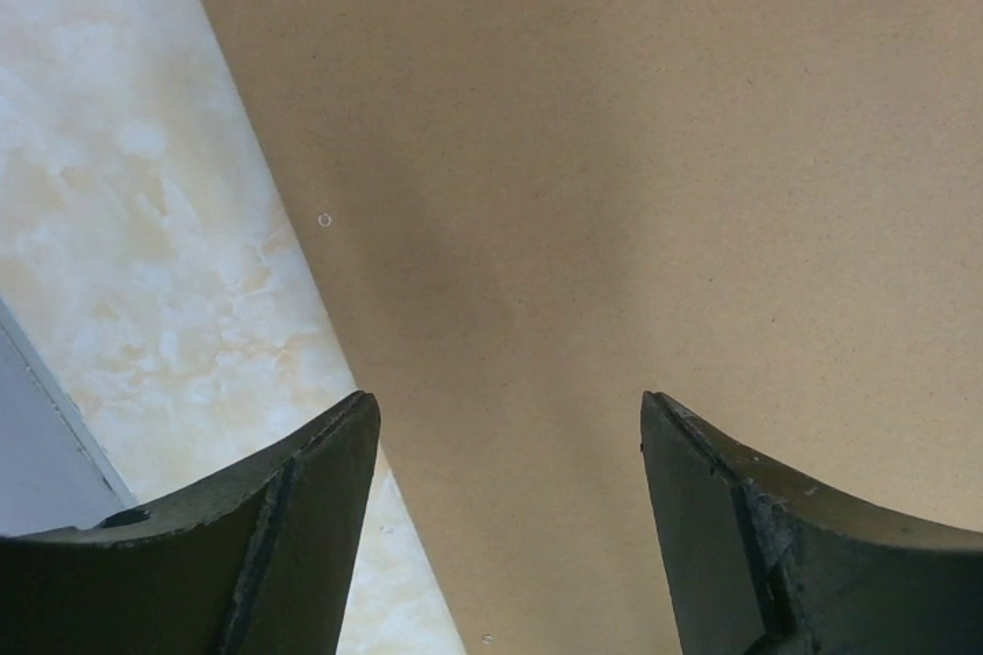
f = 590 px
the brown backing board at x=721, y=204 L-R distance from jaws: 73 millimetres to the right
